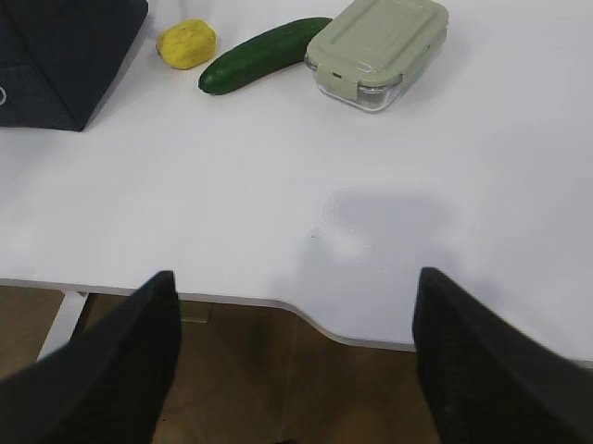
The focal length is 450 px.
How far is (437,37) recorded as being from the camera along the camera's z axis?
1.479ft

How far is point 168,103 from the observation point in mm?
510

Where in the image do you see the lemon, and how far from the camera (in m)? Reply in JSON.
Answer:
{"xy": [186, 43], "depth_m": 0.512}

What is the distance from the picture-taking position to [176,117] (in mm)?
495

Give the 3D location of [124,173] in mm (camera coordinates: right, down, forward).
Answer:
(-173, -32, 455)

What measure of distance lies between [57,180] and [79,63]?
0.123 metres

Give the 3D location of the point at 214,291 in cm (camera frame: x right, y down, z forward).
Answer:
(-6.9, 7.1, 37.2)

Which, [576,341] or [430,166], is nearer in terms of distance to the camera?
[576,341]

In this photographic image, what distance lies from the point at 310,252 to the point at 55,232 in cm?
23.8

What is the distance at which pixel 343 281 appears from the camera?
0.366 metres

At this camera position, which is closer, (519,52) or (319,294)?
(319,294)

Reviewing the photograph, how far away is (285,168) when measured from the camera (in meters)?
0.438

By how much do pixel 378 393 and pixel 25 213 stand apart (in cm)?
91.2

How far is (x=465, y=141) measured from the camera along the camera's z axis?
43.5 centimetres

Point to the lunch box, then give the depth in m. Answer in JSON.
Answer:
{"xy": [377, 51], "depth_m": 0.433}

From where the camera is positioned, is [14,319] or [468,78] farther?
[14,319]

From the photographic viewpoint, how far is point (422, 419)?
3.463ft

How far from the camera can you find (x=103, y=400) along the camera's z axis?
0.250 feet

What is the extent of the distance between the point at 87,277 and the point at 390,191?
0.275m

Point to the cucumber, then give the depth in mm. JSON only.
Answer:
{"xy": [264, 55], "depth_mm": 489}
